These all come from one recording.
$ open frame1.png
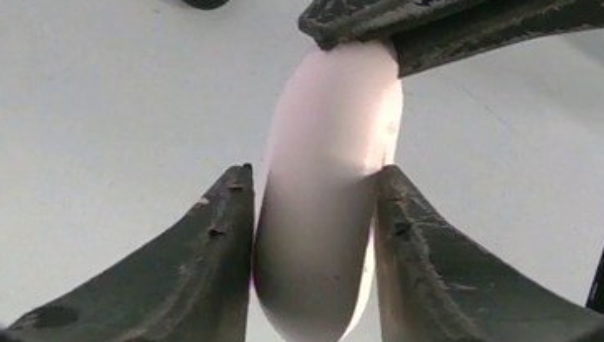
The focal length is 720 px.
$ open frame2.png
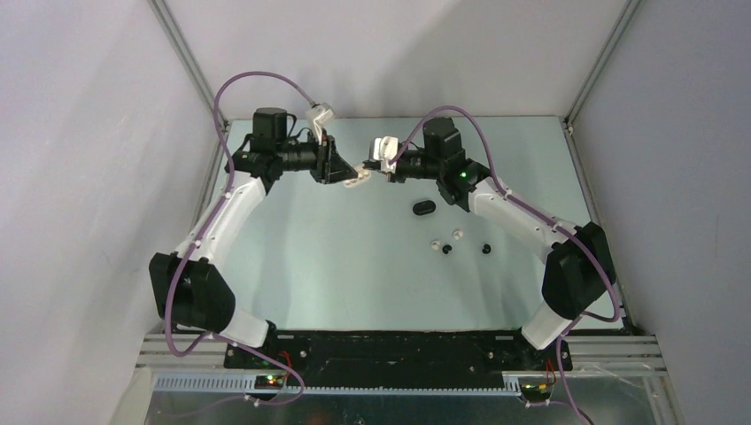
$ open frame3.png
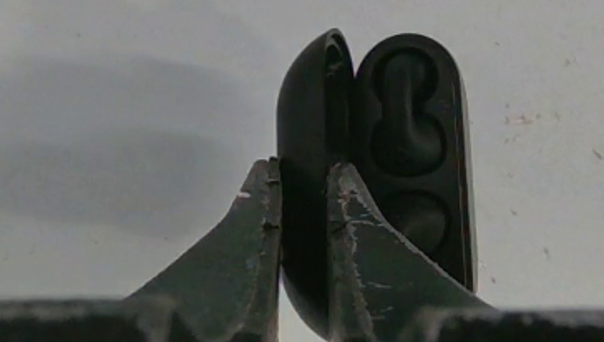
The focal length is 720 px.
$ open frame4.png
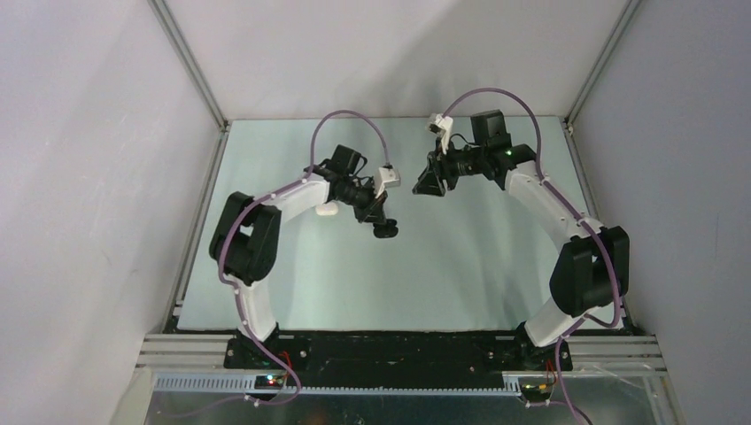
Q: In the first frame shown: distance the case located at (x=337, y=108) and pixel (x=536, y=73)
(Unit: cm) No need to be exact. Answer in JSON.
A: {"estimate_cm": 42}
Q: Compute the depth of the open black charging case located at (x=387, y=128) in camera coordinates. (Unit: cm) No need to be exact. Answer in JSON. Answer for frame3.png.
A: {"estimate_cm": 15}
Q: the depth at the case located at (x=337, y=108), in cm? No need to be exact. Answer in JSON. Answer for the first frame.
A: {"estimate_cm": 14}
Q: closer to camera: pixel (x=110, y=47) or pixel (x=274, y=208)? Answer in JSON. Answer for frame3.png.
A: {"estimate": "pixel (x=274, y=208)"}
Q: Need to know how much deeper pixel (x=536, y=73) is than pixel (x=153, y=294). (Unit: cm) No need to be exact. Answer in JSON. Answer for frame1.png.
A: {"estimate_cm": 43}
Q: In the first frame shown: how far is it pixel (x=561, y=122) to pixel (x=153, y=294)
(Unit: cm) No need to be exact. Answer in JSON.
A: {"estimate_cm": 48}
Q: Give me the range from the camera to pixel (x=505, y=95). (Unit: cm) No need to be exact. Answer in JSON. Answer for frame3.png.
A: {"estimate_cm": 22}
